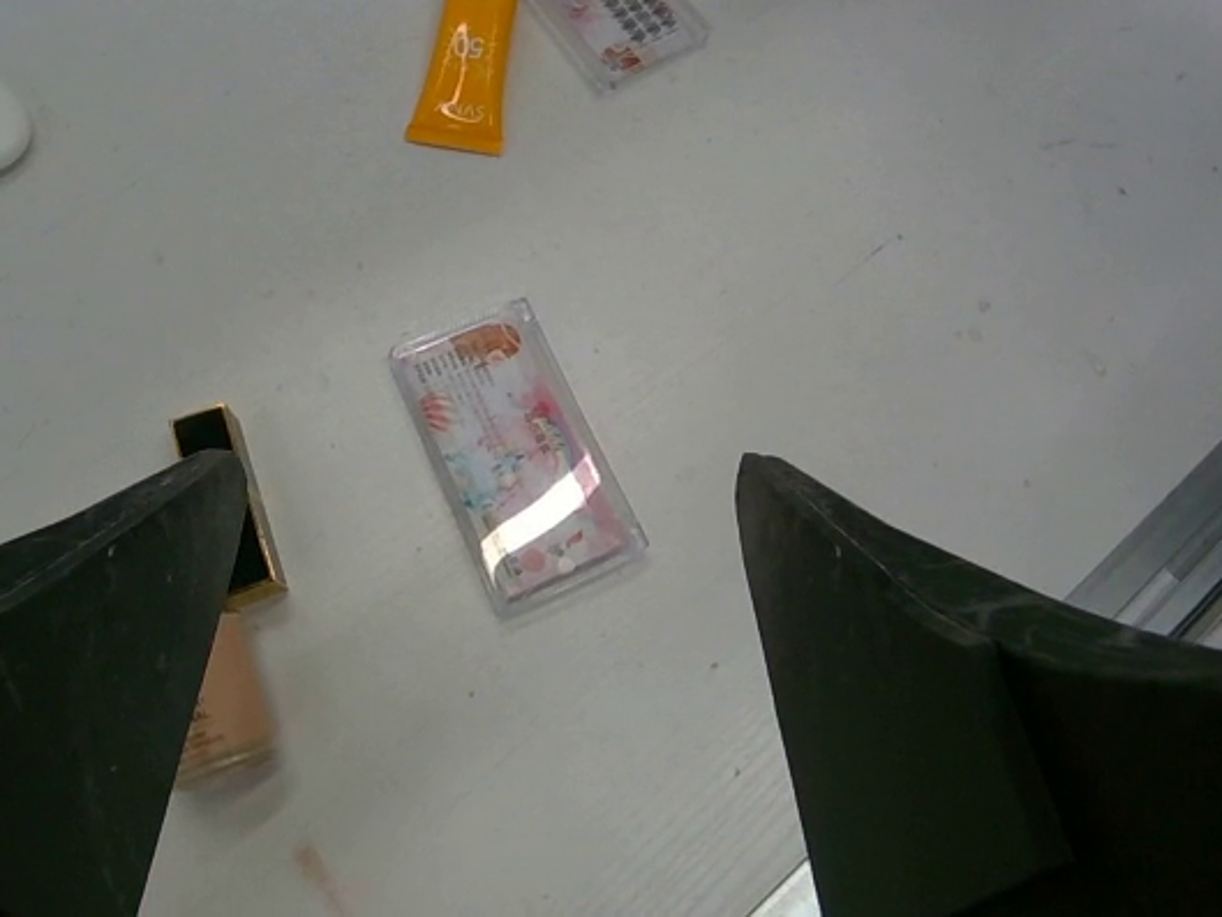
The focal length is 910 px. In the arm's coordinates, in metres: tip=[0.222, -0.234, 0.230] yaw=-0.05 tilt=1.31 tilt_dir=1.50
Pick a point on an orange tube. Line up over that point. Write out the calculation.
Orange tube: pixel (460, 107)
Spot straight below the gripper: (476, 646)
Gap right in the image ≈ -0.013 m
Gap up in the image ≈ 0.238 m
Image right, in the arm's axes = (cos(yaw), sin(yaw)) = (cos(-0.05), sin(-0.05)) = (0.999, -0.050)
Image up, in the arm's axes = (-sin(yaw), cos(yaw)) = (0.050, 0.999)
Move = gap right × image right + gap up × image up = -0.013 × (0.999, -0.050) + 0.238 × (0.050, 0.999) = (-0.001, 0.238) m
Goal = tip + move = (0.222, -0.234) + (-0.001, 0.238) = (0.221, 0.004) m
Distance to move = √((-0.001)² + 0.238²) = 0.238 m
Lined up before the move (within 0.02 m)? 0.238 ≥ 0.02, so no
